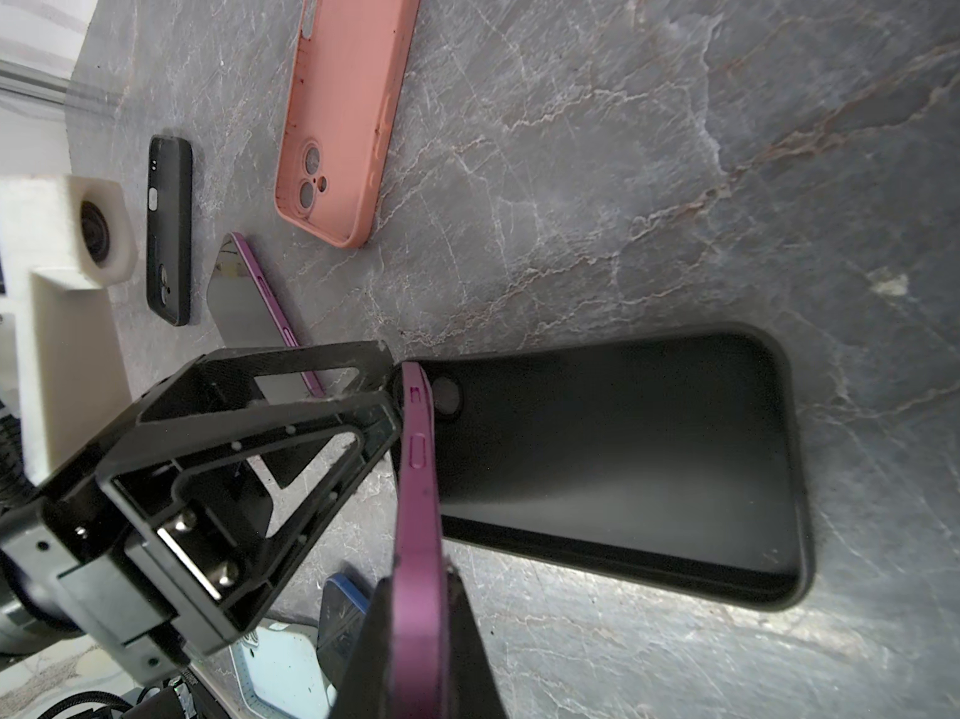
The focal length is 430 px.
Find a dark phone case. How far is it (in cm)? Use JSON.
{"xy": [617, 456], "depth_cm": 14.0}
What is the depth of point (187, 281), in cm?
37.7
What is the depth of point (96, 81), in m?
0.51
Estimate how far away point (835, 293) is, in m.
0.10
